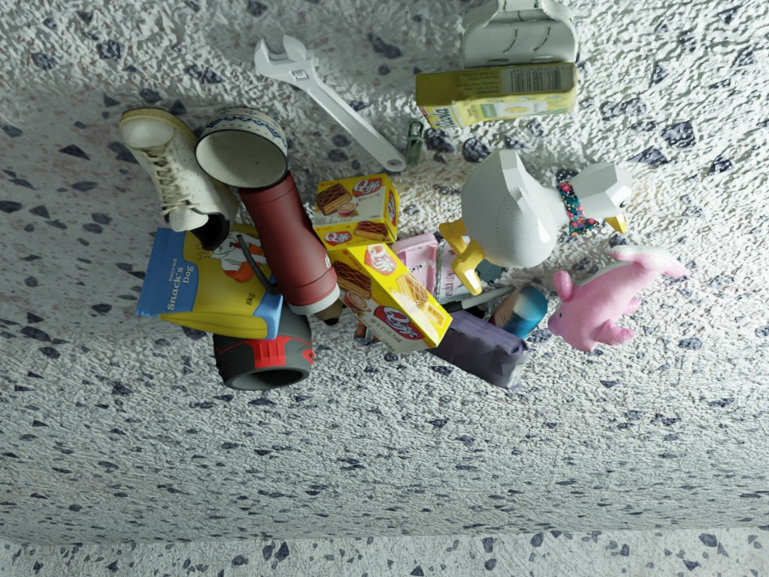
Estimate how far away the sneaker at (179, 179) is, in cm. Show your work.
Opposite edges: (127, 110), (217, 248)
Actual span parallel to the image plane: about 22.1 cm
Span in the image = sqrt((217 - 127)^2 + (248 - 110)^2) = 165 px
Focal length: about 790 px
Distance from the camera = focal length * actual span / span in the image = 790 * 22.1 / 165 = 105.8 cm
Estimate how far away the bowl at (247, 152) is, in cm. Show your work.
Opposite edges: (196, 147), (287, 147)
Actual span parallel to the image plane: about 11.7 cm
Span in the image = 287 - 196 = 91 px
Distance from the camera = focal length * actual span / span in the image = 790 * 11.7 / 91 = 101.6 cm
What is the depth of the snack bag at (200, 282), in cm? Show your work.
Opposite edges: (138, 299), (282, 299)
Actual span parallel to the image plane: about 22.1 cm
Span in the image = 282 - 138 = 144 px
Distance from the camera = focal length * actual span / span in the image = 790 * 22.1 / 144 = 121.2 cm
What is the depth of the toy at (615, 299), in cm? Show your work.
Opposite edges: (552, 276), (683, 275)
Actual span parallel to the image plane: about 21.5 cm
Span in the image = sqrt((683 - 552)^2 + (276 - 275)^2) = 131 px
Distance from the camera = focal length * actual span / span in the image = 790 * 21.5 / 131 = 129.7 cm
